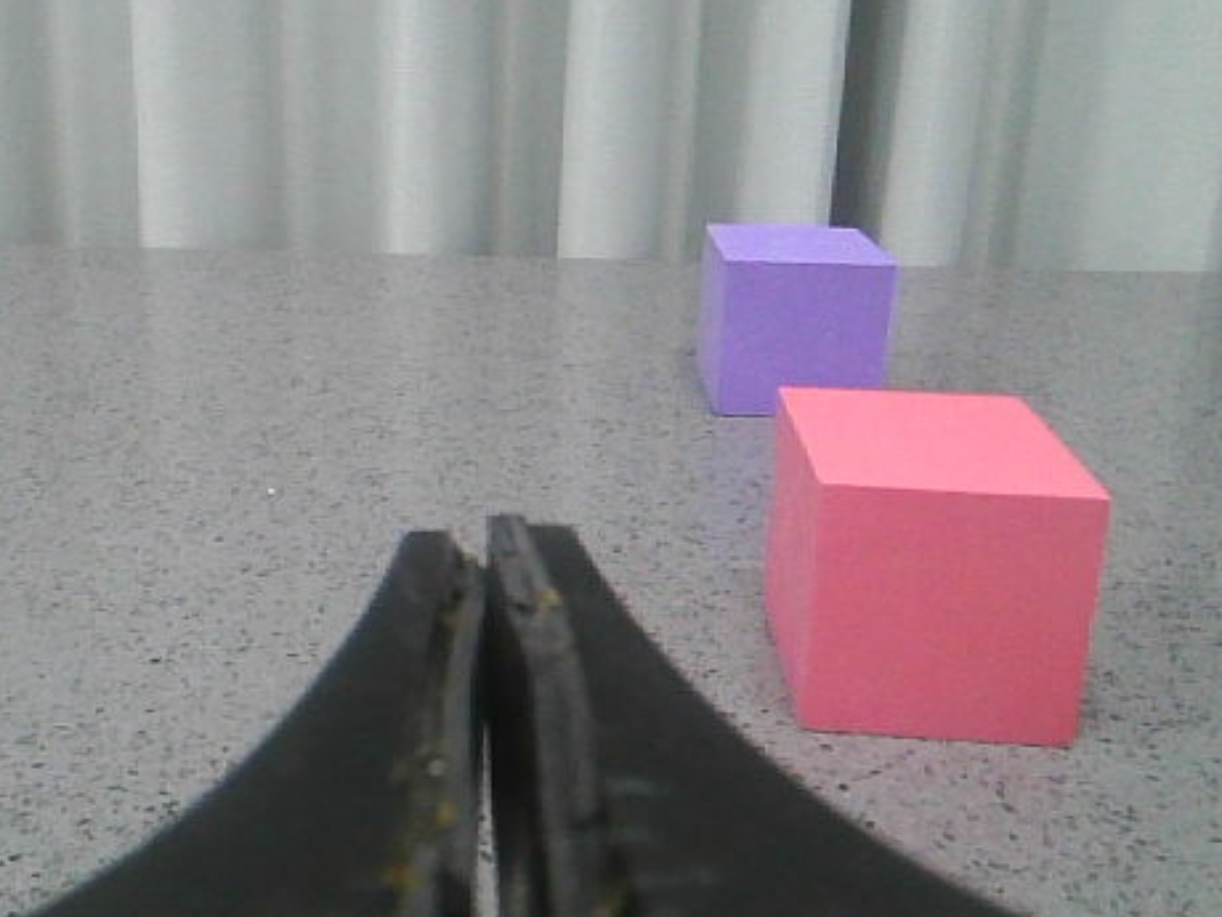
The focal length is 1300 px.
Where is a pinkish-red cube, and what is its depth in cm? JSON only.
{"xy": [936, 530], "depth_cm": 27.7}
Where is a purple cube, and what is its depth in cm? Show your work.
Location: (800, 299)
Endpoints: (702, 318), (888, 323)
Size in pixels = sqrt((888 - 702)^2 + (323 - 318)^2) = 186 px
Physical size ≈ 6.7 cm
Depth = focal length * physical size / size in pixels = 1300 * 6.7 / 186 = 46.8 cm
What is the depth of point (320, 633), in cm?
32.9
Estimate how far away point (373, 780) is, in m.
0.08
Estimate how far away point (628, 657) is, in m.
0.09
